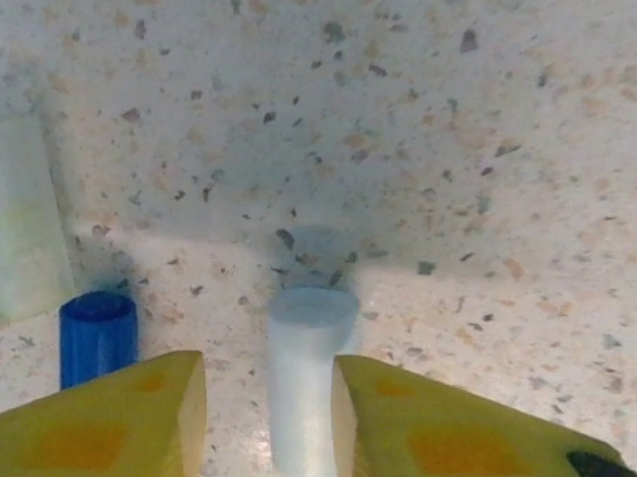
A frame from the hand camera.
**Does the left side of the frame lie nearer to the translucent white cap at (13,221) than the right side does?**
yes

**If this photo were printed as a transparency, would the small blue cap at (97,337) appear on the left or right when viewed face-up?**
left

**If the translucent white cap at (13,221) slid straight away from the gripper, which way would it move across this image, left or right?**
left

